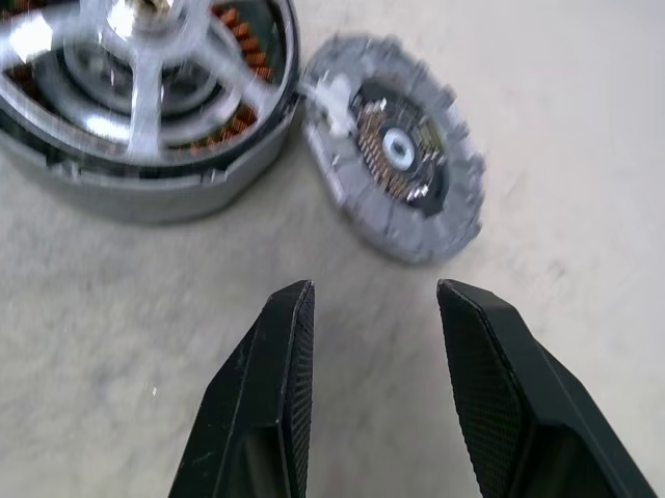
Operator: Tell me the distance between the camera and the point at 81,112. Use a full sentence.
Robot: The camera is separated from the point at 81,112 by 0.104 metres.
Operator: Measure the point at 65,154 to the point at 383,408, straight line. Use a full sentence.
Robot: Going straight from the point at 65,154 to the point at 383,408 covers 0.112 metres.
Operator: Depth to the point at 67,22, please. Use a full sentence.
Robot: The point at 67,22 has a depth from the camera of 0.105 metres.
Operator: I need the depth offset of the point at 383,408 relative to the point at 65,154, please. Use a full sentence.
Robot: Subtracting the depth of the point at 65,154 from that of the point at 383,408 gives 0.029 metres.
